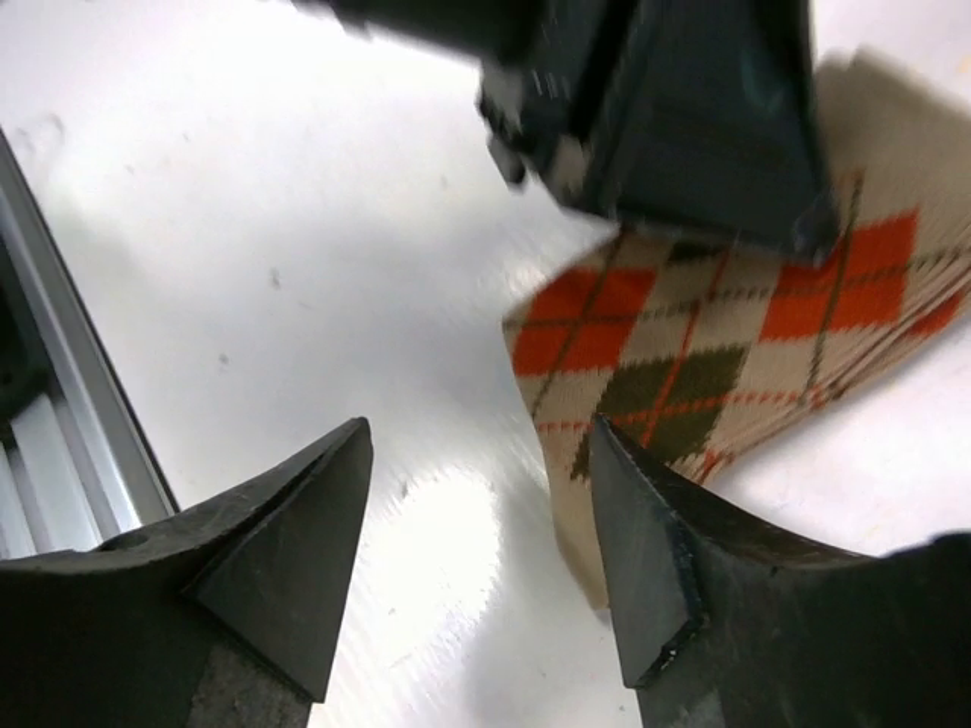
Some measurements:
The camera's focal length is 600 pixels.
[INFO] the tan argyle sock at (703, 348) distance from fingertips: 7.6 cm
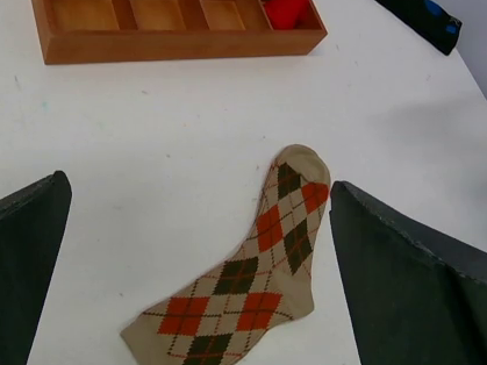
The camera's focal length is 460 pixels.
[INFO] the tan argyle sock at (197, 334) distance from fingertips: 29.0 cm
